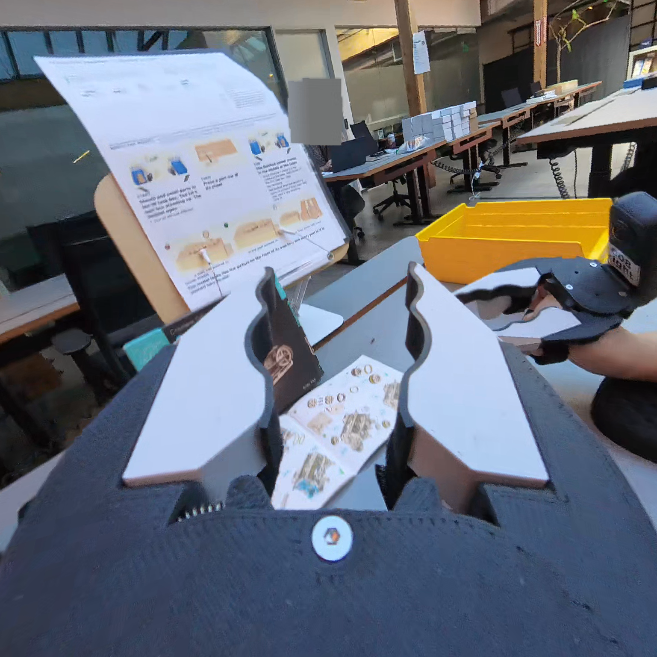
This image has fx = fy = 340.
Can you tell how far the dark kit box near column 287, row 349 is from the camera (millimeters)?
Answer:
483
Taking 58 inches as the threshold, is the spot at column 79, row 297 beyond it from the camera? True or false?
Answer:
false
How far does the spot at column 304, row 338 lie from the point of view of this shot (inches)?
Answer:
19.6
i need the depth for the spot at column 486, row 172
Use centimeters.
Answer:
467.3
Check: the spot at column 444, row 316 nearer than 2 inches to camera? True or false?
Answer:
false
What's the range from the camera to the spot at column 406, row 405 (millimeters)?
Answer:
76
